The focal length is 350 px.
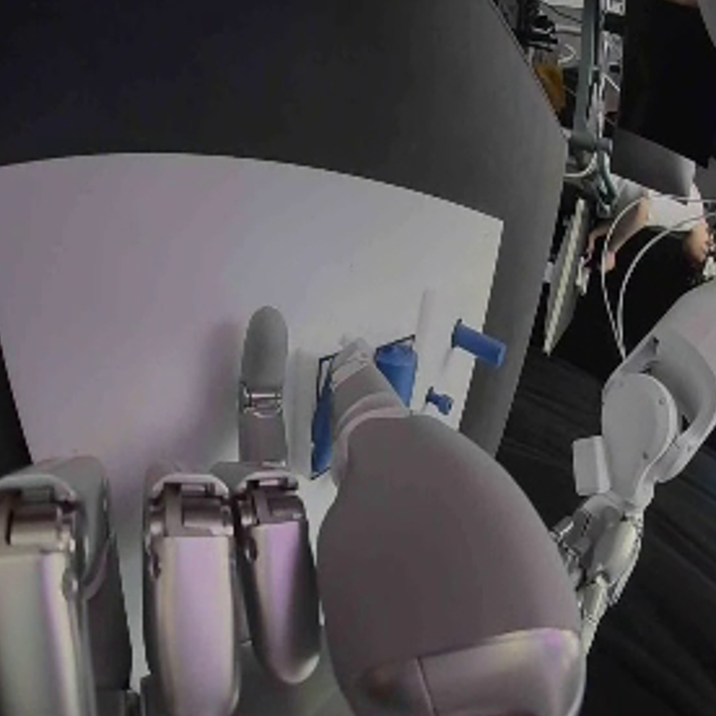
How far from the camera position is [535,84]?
36.1 centimetres

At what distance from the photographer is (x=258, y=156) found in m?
0.121

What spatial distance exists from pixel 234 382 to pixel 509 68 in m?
0.348

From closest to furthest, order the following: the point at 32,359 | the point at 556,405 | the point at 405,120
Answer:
the point at 32,359, the point at 405,120, the point at 556,405

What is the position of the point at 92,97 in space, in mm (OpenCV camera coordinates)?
(-70, -62, 70)

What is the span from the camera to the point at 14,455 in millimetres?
69

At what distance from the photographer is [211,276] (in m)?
0.114

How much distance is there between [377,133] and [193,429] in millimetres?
144

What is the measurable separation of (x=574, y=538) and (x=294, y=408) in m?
0.357

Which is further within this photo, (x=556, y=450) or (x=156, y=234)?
(x=556, y=450)

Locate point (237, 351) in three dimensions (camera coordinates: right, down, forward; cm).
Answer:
(-4.7, -0.3, 13.0)

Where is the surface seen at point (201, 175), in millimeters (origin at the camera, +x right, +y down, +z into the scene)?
(-50, -50, 103)

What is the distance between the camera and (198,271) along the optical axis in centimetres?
11.0

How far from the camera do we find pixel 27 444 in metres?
0.071

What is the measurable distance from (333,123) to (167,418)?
4.77 inches

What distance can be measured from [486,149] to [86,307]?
31.1 cm

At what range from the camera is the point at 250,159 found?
116 mm

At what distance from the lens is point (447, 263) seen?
25.8cm

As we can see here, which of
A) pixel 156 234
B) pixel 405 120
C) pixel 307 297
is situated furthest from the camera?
pixel 405 120

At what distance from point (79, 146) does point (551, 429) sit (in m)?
2.047

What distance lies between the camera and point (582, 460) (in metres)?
0.309

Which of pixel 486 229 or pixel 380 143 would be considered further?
pixel 486 229

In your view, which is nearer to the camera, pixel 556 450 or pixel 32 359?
pixel 32 359
